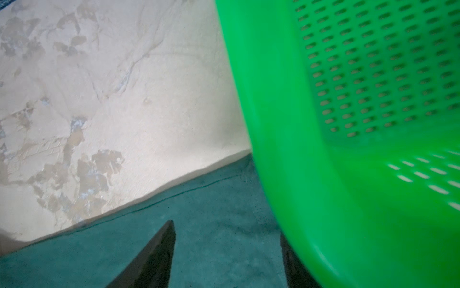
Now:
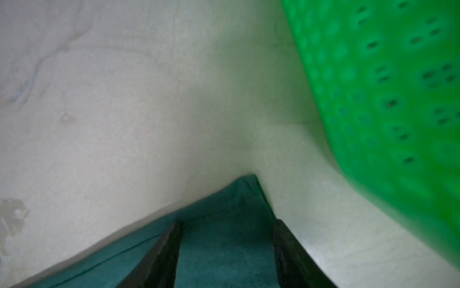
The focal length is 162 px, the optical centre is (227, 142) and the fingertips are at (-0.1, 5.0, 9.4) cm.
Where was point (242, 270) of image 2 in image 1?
[251, 220]
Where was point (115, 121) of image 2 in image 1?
[175, 104]
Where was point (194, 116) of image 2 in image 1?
[227, 101]
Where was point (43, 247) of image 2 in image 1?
[131, 182]
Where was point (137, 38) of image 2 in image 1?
[192, 46]
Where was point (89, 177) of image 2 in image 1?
[159, 141]
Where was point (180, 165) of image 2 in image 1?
[217, 136]
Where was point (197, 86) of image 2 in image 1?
[231, 79]
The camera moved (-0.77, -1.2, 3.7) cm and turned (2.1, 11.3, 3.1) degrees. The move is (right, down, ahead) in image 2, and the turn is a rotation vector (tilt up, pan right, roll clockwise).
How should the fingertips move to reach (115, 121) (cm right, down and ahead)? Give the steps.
Match in image 1: (175, 104)
Lens distortion: small, but non-square pixels can throw off triangulation
Estimated depth ≈ 9.8 cm
Right of the camera = (x - centre x) · depth / focal length = (115 - 227) · 9.8 / 162 = -6.8 cm
Down from the camera = (y - centre y) · depth / focal length = (121 - 142) · 9.8 / 162 = -1.3 cm
From the fingertips = (right, down, depth) - fingertips = (-6.8, -1.3, 9.8) - (-0.1, 5.0, 9.4) = (-6.7, -6.3, 0.4) cm
Between the fingers? no
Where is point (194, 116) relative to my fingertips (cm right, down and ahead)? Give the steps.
Match in image 1: (227, 101)
Lens distortion: small, but non-square pixels can throw off triangulation
Estimated depth ≈ 9.8 cm
Right of the camera = (x - centre x) · depth / focal length = (194 - 227) · 9.8 / 162 = -2.0 cm
Down from the camera = (y - centre y) · depth / focal length = (116 - 142) · 9.8 / 162 = -1.6 cm
From the fingertips = (right, down, depth) - fingertips = (-2.0, -1.6, 9.8) - (-0.1, 5.0, 9.4) = (-1.9, -6.6, 0.4) cm
Between the fingers? no
